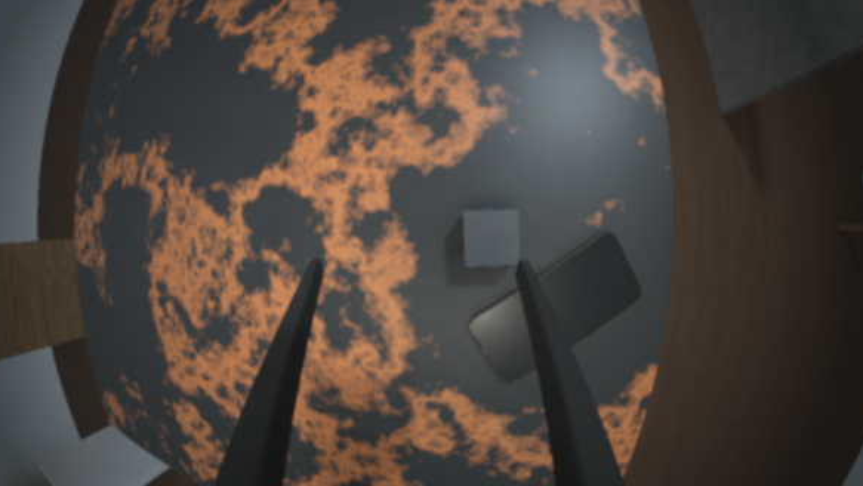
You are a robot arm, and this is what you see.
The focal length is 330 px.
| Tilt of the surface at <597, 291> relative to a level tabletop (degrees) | 0 |
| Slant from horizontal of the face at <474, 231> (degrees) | 0 |
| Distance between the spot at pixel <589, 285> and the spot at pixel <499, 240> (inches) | 3.7 |
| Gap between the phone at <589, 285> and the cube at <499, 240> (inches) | 0.8 |
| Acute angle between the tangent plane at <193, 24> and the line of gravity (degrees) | 90 |
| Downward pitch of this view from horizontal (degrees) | 82 |
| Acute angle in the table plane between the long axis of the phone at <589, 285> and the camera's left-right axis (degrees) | 33 |
